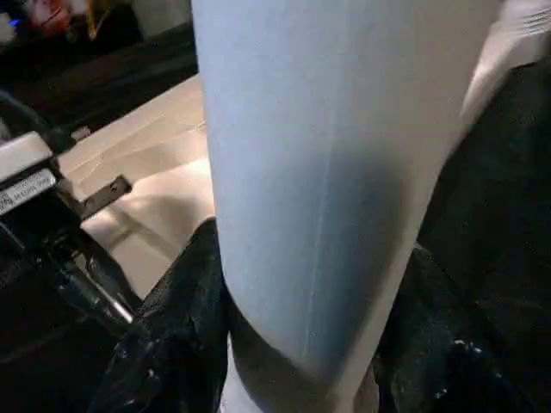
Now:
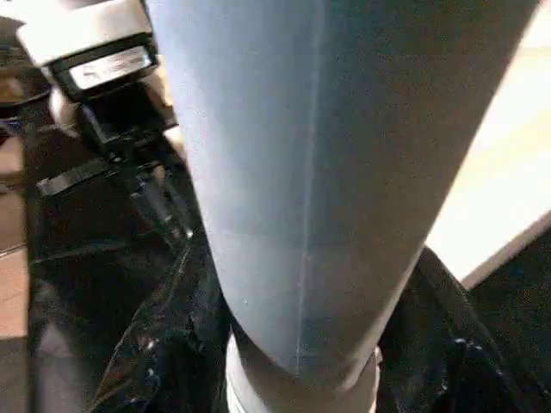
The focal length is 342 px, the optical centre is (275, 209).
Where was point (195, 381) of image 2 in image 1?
on the gripper
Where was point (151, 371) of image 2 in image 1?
on the gripper
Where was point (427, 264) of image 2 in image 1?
on the gripper
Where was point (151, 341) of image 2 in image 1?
on the gripper
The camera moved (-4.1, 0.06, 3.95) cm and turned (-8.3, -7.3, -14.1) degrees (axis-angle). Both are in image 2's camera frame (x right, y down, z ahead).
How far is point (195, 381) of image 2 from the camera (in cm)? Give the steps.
In image 1: it moves with the camera, so can't triangulate
Depth ≈ 6.3 cm
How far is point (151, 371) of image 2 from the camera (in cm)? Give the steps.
In image 1: it moves with the camera, so can't triangulate
Depth ≈ 5.4 cm
